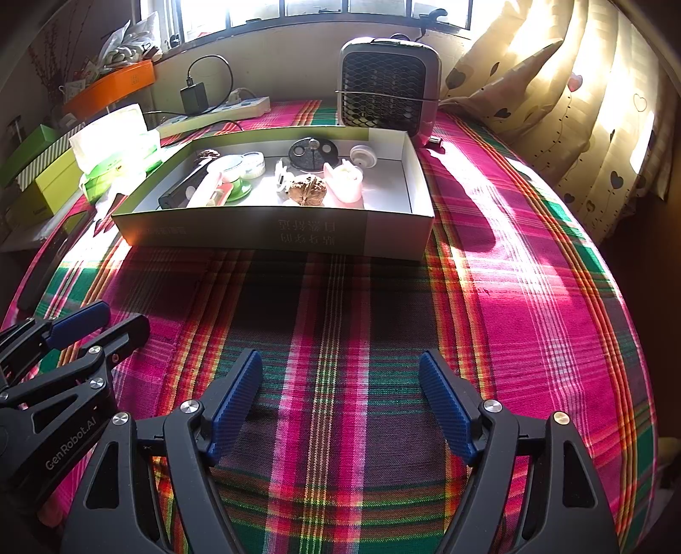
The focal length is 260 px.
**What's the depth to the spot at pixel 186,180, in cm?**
18.4 centimeters.

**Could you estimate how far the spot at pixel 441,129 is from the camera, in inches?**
13.5 inches.

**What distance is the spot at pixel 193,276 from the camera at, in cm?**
15.5 centimeters.

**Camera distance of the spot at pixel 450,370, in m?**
0.092 meters.

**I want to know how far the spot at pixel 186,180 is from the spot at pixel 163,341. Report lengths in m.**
0.138 meters.

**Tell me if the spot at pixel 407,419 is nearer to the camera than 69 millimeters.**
Nope.

